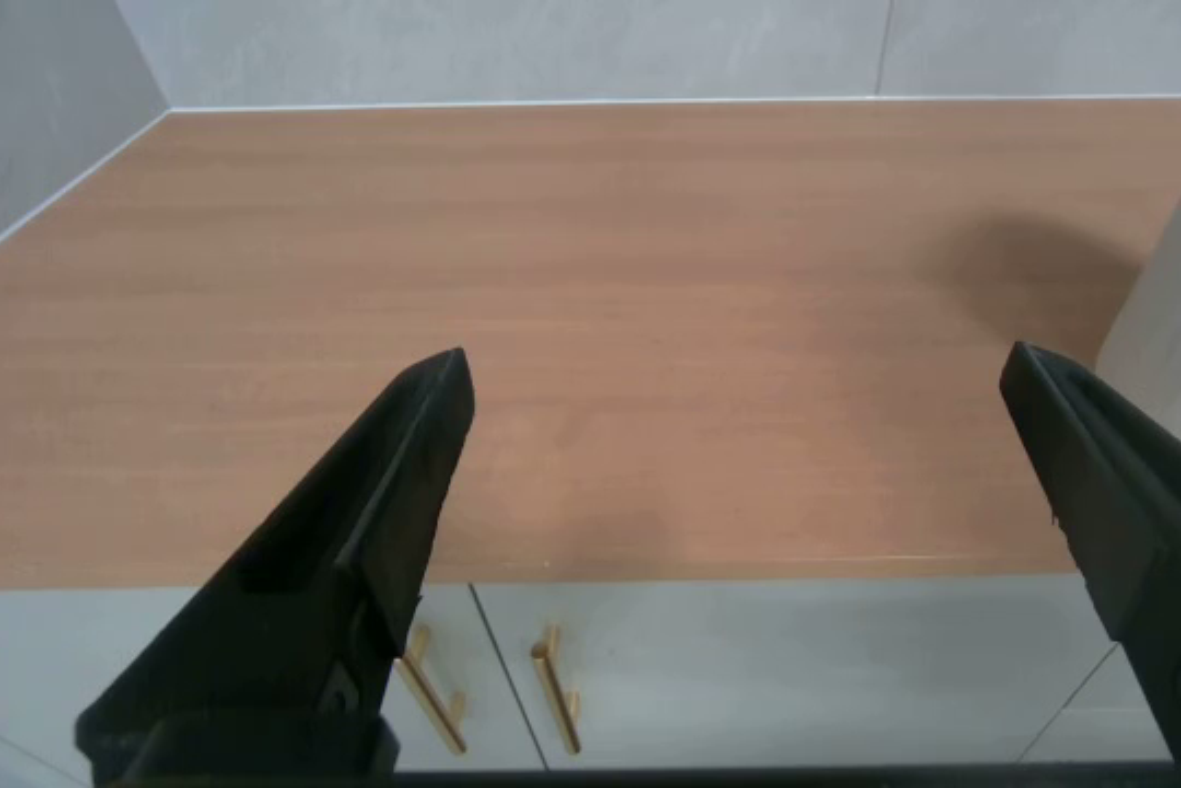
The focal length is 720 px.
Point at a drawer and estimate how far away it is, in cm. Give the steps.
Pixel: (825, 670)
Edge pixels: (511, 677), (1091, 668)
Span in the image = sqrt((1091 - 511)^2 + (677 - 668)^2) = 580 px
True span: about 40.8 cm
Depth = focal length * true span / span in the image = 720 * 40.8 / 580 = 50.6 cm
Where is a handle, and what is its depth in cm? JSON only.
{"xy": [563, 699], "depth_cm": 45.0}
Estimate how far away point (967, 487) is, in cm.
39.6
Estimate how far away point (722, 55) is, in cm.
77.3
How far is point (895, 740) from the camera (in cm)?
60.2
